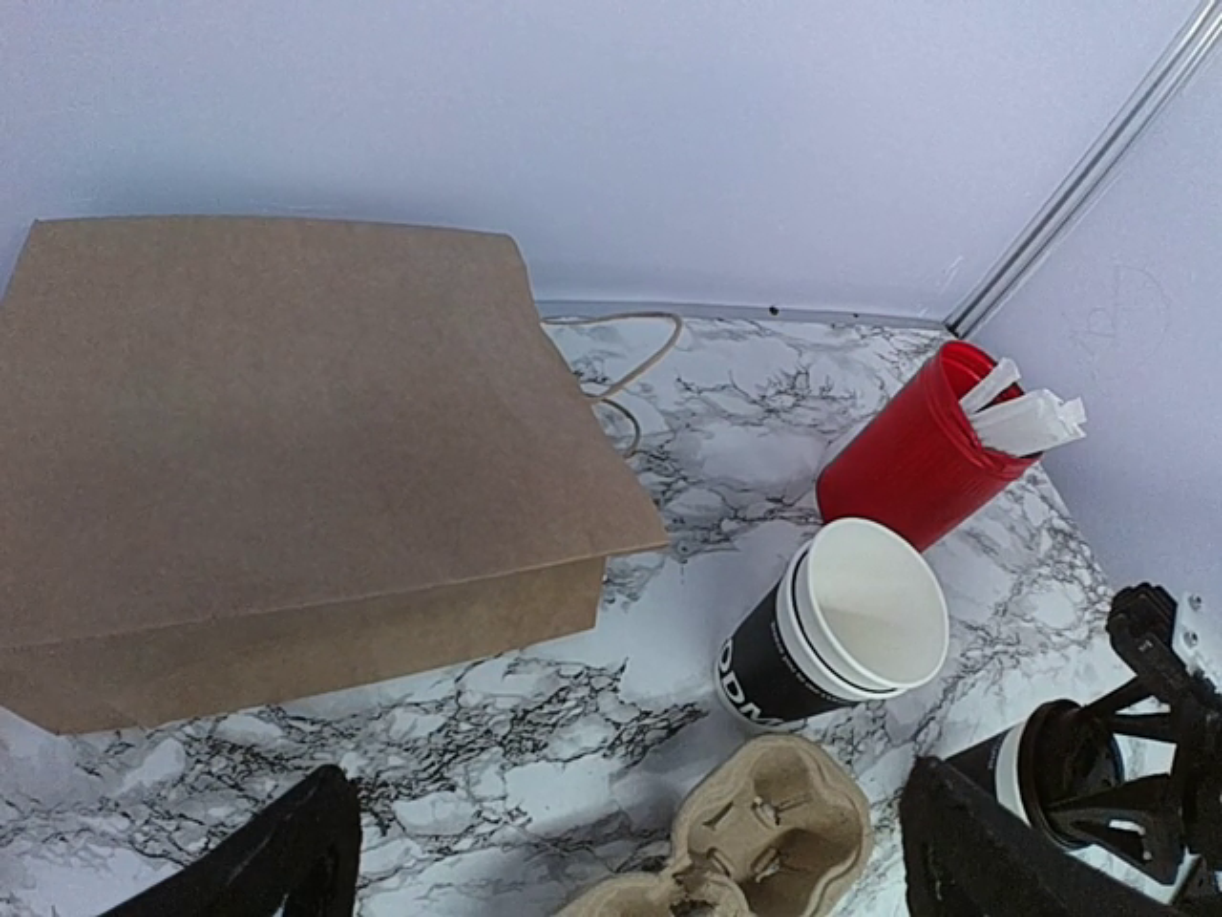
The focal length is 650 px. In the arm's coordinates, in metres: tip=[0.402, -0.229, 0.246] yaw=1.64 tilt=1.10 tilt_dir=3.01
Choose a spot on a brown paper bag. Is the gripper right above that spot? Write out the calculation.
Brown paper bag: pixel (308, 459)
Spot straight below the gripper: (462, 850)
Offset right in the picture ≈ -0.092 m
Offset up in the picture ≈ 0.137 m
Picture right, in the arm's axes = (cos(yaw), sin(yaw)) = (cos(1.64), sin(1.64)) = (-0.069, 0.998)
Picture up, in the arm's axes = (-sin(yaw), cos(yaw)) = (-0.998, -0.069)
Move = offset right · picture right + offset up · picture up = -0.092 · (-0.069, 0.998) + 0.137 · (-0.998, -0.069) = (-0.130, -0.101) m
Goal = tip + move = (0.402, -0.229) + (-0.130, -0.101) = (0.272, -0.330) m
Length of the move = √((-0.130)² + (-0.101)²) = 0.165 m
Lined up (within 0.02 m)? 0.165 ≥ 0.02, so no
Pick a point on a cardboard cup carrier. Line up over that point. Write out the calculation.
Cardboard cup carrier: pixel (770, 839)
Spot straight below the gripper: (462, 850)
Offset right in the picture ≈ 0.171 m
Offset up in the picture ≈ 0.007 m
Picture right, in the arm's axes = (cos(yaw), sin(yaw)) = (cos(1.64), sin(1.64)) = (-0.069, 0.998)
Picture up, in the arm's axes = (-sin(yaw), cos(yaw)) = (-0.998, -0.069)
Move = offset right · picture right + offset up · picture up = 0.171 · (-0.069, 0.998) + 0.007 · (-0.998, -0.069) = (-0.019, 0.170) m
Goal = tip + move = (0.402, -0.229) + (-0.019, 0.170) = (0.383, -0.059) m
Length of the move = √((-0.019)² + 0.170²) = 0.171 m
Already lined up (within 0.02 m)? 0.171 ≥ 0.02, so no
